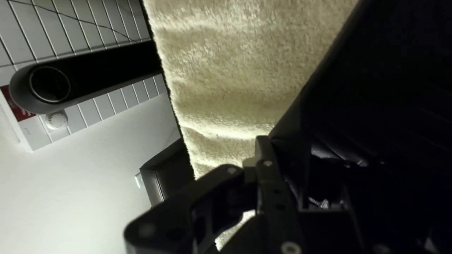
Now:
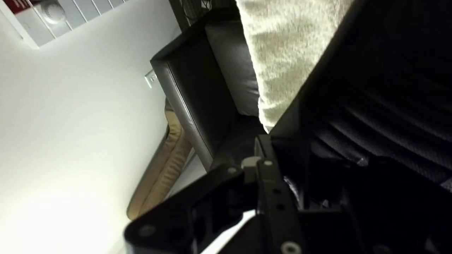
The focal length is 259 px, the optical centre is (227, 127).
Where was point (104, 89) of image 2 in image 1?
[90, 188]
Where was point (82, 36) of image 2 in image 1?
[80, 138]
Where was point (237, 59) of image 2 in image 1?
hidden
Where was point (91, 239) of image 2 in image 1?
out of view
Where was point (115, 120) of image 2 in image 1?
[94, 221]
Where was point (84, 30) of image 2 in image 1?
[83, 133]
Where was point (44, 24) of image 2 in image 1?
[45, 129]
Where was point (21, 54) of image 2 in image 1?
[13, 156]
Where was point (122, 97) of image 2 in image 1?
[107, 197]
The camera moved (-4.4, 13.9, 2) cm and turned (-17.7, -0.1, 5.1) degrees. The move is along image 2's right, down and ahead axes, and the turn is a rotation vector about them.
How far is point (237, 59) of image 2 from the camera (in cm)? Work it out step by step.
Same point in image 1: hidden, so can't triangulate
Depth by eye ≈ 113.6 cm
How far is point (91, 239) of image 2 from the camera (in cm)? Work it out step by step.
Same point in image 1: out of view, so can't triangulate
Depth by eye ≈ 122.5 cm
